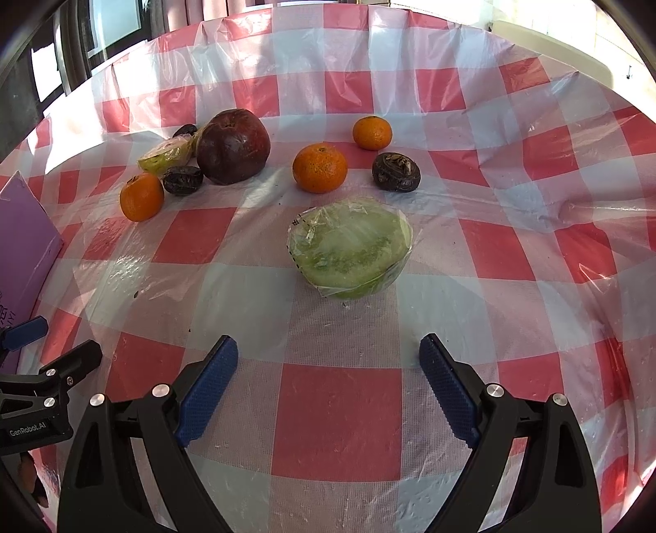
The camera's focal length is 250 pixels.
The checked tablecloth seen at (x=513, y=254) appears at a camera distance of 6.1 in.
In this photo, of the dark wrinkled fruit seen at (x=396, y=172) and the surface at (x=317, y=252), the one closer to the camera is the surface at (x=317, y=252).
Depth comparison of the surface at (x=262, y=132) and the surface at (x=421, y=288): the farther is the surface at (x=262, y=132).
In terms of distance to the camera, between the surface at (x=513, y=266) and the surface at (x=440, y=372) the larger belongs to the surface at (x=513, y=266).
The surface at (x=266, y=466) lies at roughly 3.4 in from the camera.
